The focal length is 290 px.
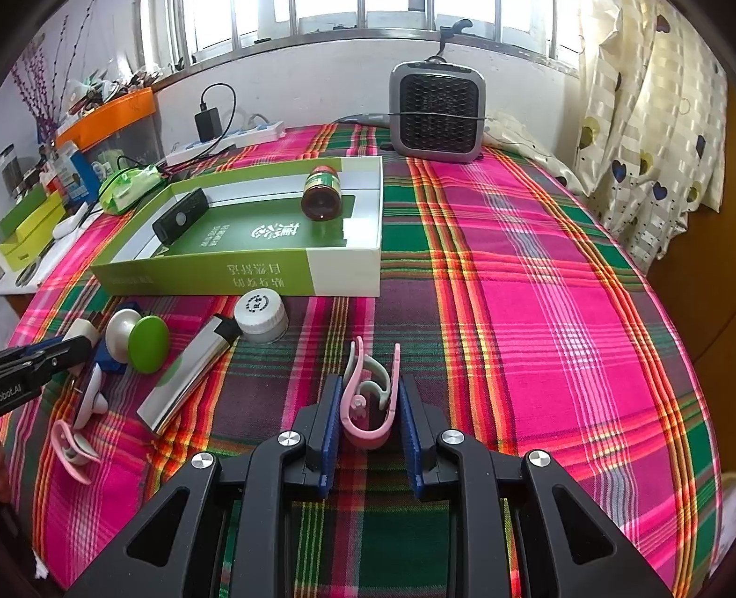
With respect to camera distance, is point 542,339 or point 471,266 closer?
point 542,339

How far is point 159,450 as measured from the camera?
0.10 metres

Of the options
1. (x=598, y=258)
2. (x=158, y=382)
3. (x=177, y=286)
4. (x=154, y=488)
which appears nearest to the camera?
(x=154, y=488)

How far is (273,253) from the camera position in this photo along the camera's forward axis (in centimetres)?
14.2

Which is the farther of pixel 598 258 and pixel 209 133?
pixel 209 133

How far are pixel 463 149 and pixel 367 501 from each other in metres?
0.35

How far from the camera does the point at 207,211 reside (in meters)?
0.25

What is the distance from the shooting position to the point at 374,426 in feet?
0.34

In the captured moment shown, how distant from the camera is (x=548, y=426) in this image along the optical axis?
0.10 m

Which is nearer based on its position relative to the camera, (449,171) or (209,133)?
(449,171)

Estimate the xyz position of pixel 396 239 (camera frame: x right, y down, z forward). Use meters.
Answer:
(0.020, -0.043, 0.204)

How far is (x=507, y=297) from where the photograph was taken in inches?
6.37

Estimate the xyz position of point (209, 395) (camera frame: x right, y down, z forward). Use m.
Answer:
(-0.079, 0.047, 0.123)

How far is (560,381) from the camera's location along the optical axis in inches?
4.72

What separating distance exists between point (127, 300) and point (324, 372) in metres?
0.18

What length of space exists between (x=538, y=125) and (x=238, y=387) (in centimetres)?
70.0

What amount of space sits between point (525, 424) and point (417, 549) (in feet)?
0.23

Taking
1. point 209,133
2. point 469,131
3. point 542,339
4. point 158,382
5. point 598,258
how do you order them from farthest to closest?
point 209,133
point 469,131
point 598,258
point 542,339
point 158,382

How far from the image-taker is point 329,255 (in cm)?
14.3

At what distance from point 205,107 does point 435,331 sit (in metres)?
0.59

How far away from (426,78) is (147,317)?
0.34 meters

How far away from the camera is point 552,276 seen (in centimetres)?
17.5

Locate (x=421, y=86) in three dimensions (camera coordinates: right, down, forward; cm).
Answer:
(6.0, -24.2, 25.8)
